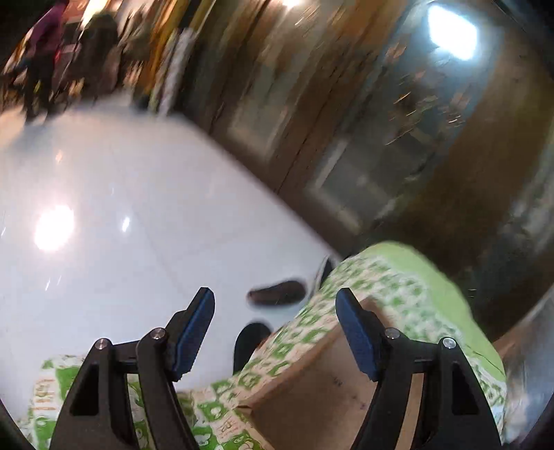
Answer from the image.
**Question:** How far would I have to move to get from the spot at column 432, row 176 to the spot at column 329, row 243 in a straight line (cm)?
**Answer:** Estimated: 68.3 centimetres.

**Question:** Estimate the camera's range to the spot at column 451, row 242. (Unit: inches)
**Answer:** The spot at column 451, row 242 sits about 28.4 inches away.

